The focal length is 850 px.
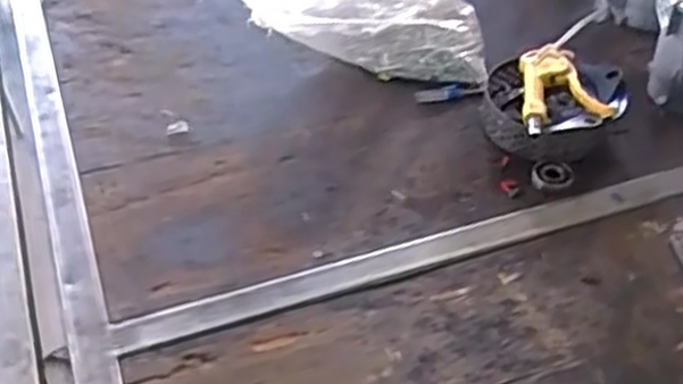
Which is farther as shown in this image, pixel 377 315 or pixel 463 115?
pixel 463 115

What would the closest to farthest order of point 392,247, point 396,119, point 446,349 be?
point 446,349 < point 392,247 < point 396,119

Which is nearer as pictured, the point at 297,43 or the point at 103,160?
the point at 103,160

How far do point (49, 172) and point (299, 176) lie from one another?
24.7 centimetres

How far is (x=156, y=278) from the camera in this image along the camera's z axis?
2.490 ft

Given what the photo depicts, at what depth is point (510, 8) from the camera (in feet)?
3.721

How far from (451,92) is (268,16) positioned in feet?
0.721

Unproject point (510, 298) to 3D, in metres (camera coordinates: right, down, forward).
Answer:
(0.149, 0.093, 0.747)

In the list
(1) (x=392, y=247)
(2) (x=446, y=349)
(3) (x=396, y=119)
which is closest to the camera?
(2) (x=446, y=349)

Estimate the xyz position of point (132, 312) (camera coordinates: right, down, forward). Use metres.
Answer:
(-0.179, 0.104, 0.732)

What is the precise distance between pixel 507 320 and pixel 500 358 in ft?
0.128

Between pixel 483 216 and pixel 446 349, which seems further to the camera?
pixel 483 216

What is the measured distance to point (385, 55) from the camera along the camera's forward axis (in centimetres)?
97.1

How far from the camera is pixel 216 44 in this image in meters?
1.003

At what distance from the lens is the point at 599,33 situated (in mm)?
920

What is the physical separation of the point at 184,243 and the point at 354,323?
0.180 meters

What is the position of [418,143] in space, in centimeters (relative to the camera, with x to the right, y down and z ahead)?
(8.2, -5.1, 89.7)

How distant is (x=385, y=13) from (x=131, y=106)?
318mm

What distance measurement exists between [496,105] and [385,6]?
192mm

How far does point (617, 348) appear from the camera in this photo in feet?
2.337

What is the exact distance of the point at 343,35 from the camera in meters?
0.977

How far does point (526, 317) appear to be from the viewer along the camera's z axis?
0.735 metres

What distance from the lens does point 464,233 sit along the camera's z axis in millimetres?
802
